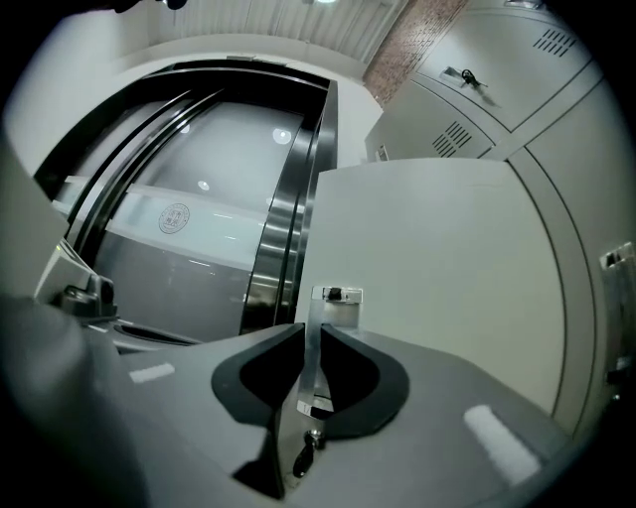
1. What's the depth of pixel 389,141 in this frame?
Around 351 mm.
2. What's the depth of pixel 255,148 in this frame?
Around 642 mm.
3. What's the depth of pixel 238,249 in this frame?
Around 465 mm.
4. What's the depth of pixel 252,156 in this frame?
Around 619 mm.
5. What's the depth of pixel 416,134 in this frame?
Around 248 mm.
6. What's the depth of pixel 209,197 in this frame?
Around 486 mm.
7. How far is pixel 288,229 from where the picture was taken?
Around 534 mm.
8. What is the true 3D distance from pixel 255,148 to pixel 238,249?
Around 553 mm.
